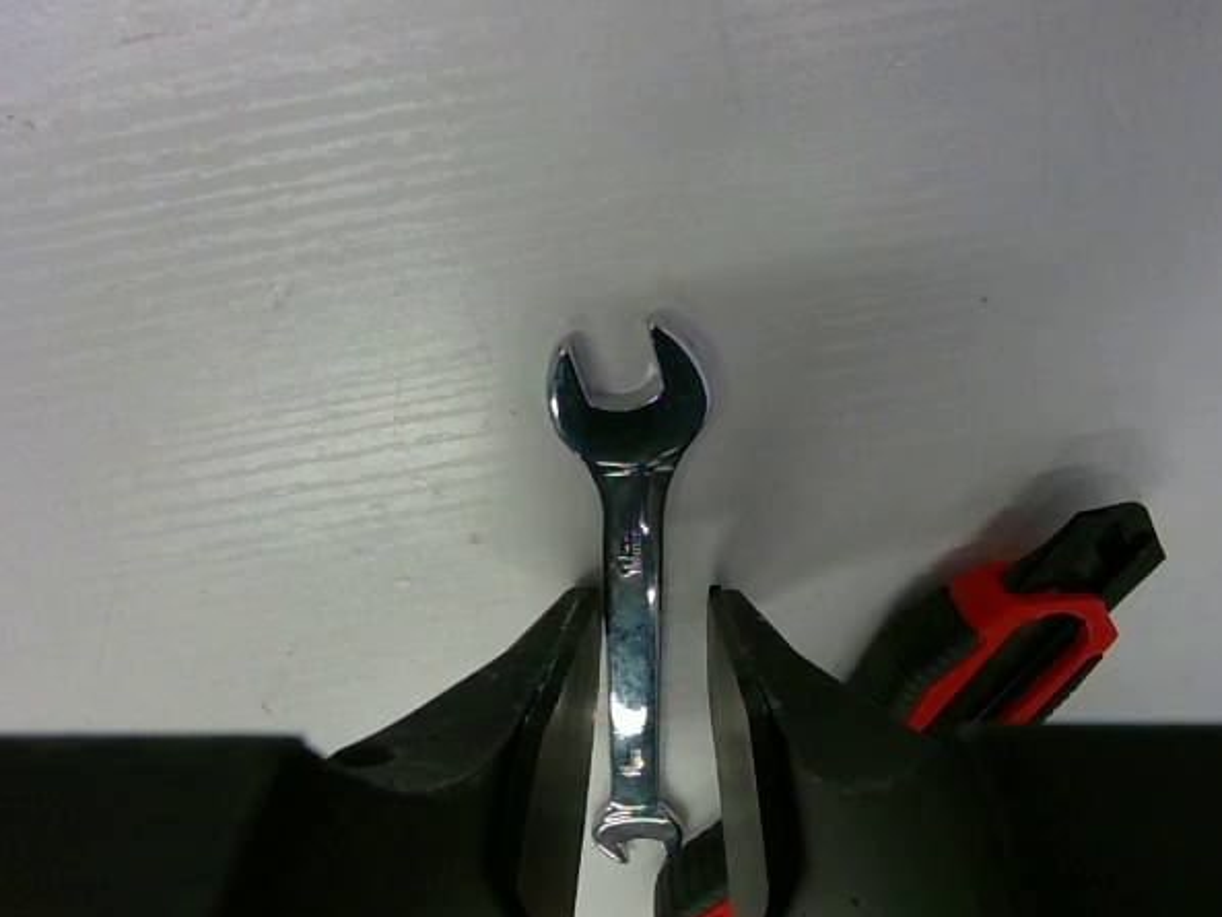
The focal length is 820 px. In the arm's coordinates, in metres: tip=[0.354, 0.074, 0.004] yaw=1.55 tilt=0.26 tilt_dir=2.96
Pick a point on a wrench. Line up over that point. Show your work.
Wrench: at (631, 448)
Spot straight below the gripper: (650, 604)
Gap right in the picture ~ -0.003 m
Gap up in the picture ~ 0.034 m
Picture right, in the arm's axes = (cos(yaw), sin(yaw)) = (cos(1.55), sin(1.55)) = (0.021, 1.000)
Picture up, in the arm's axes = (-sin(yaw), cos(yaw)) = (-1.000, 0.021)
Move = gap right * picture right + gap up * picture up = -0.003 * (0.021, 1.000) + 0.034 * (-1.000, 0.021) = (-0.034, -0.002) m
Goal = tip + move = (0.354, 0.074) + (-0.034, -0.002) = (0.320, 0.072) m
Length of the move = sqrt((-0.034)**2 + (-0.002)**2) = 0.034 m
Lined up before the move (within 0.02 m)? 0.034 >= 0.02, so no
